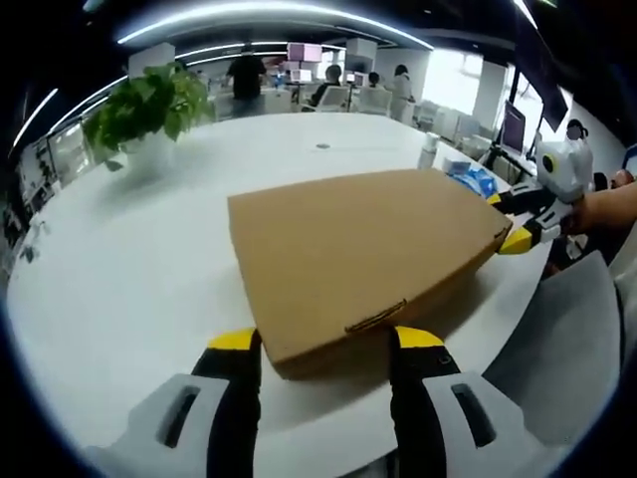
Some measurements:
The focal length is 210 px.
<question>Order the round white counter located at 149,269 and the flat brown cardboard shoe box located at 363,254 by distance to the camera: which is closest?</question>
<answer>the flat brown cardboard shoe box</answer>
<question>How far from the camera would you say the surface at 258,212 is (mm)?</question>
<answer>157mm</answer>
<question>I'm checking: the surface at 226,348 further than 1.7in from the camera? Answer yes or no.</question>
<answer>yes</answer>
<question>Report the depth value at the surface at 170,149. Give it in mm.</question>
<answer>405mm</answer>
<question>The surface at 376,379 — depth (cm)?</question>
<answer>15.4cm</answer>
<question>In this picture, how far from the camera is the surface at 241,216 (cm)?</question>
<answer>15.5cm</answer>
